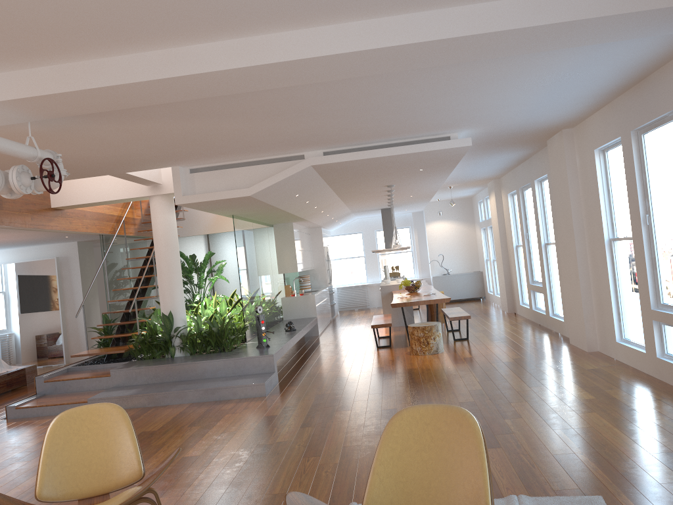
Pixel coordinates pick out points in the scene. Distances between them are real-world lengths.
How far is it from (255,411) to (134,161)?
291 cm

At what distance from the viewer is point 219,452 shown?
4683 mm

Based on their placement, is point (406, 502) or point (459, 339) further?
point (459, 339)

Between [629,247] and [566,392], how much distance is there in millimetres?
1717

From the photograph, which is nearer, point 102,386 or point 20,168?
point 20,168

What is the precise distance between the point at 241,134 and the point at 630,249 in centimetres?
407

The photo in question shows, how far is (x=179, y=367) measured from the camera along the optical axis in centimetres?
723

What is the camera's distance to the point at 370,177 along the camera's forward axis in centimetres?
815

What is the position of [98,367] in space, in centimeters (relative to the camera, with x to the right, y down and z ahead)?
(-323, 156, 791)

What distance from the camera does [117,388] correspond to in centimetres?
720

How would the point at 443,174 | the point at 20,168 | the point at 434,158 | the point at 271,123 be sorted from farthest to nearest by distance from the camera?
the point at 443,174, the point at 434,158, the point at 271,123, the point at 20,168

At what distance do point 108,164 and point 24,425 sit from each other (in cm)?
301

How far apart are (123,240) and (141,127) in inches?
235

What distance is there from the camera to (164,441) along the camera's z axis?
516cm

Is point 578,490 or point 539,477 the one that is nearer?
point 578,490

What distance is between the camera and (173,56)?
11.5 ft

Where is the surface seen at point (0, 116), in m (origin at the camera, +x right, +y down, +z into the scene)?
(-2.25, -0.91, 3.89)

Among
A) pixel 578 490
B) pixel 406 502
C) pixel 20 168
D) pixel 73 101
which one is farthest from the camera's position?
pixel 20 168

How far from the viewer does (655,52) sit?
14.2 feet

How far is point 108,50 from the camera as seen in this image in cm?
343

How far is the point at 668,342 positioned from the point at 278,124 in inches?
161

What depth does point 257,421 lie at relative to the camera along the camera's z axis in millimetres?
5483

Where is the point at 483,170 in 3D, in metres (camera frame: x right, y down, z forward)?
(2.56, -1.43, 10.16)
